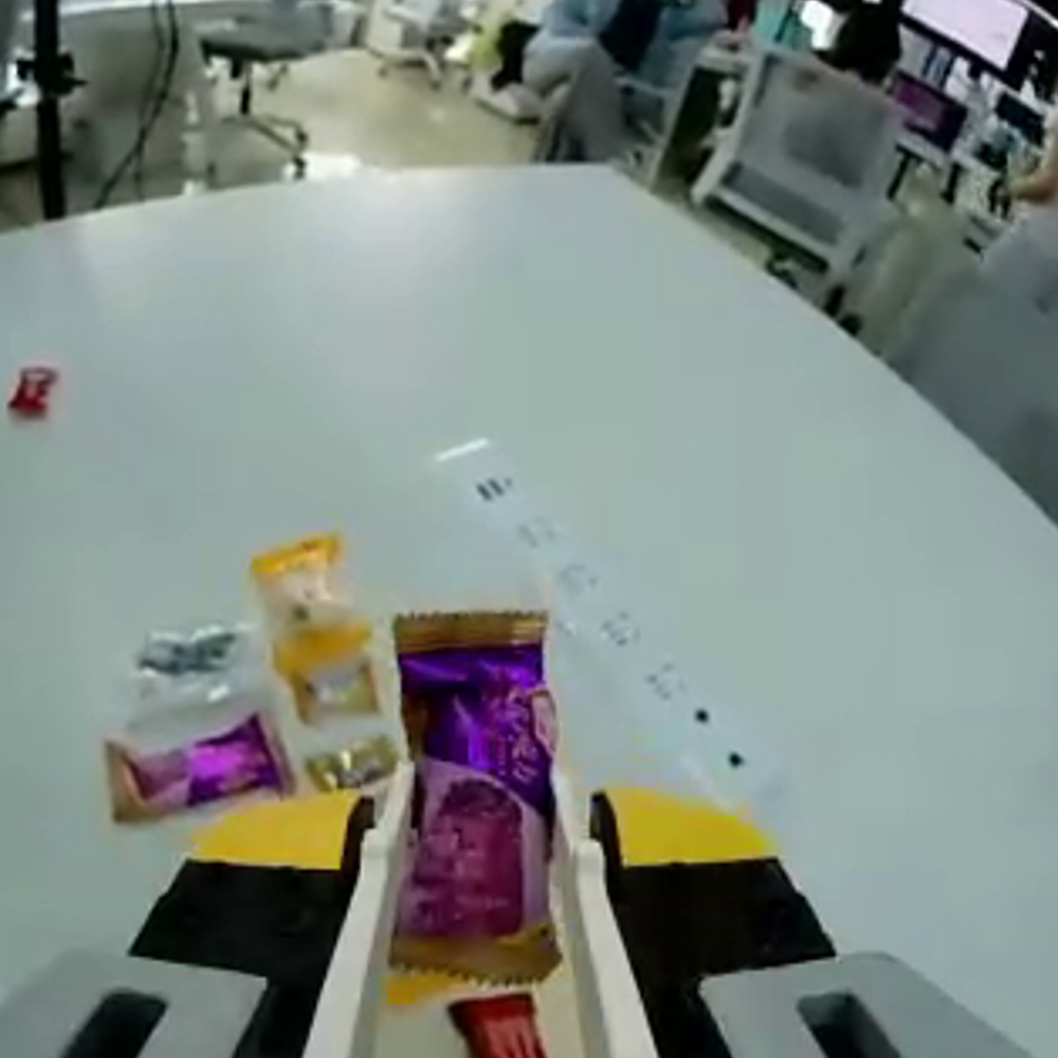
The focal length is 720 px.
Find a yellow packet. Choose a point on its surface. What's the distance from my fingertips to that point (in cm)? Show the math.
Where the fingertips would meet: pixel (539, 752), depth ≈ 12.8 cm
Yellow packet: pixel (321, 638), depth ≈ 34.6 cm
Forward = object depth - fingertip depth = 34.6 - 12.8 = 21.8 cm
Right of the fingertips ≈ -9.1 cm
Down from the fingertips ≈ 3.4 cm
Straight-line distance = sqrt(forward^2 + right^2 + down^2) = sqrt(21.8^2 + (-9.1)^2 + 3.4^2) = 23.9 cm
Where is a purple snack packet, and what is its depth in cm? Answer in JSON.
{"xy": [240, 759], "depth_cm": 29.2}
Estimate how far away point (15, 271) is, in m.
0.531
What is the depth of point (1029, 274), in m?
0.724
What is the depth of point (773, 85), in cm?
165.9
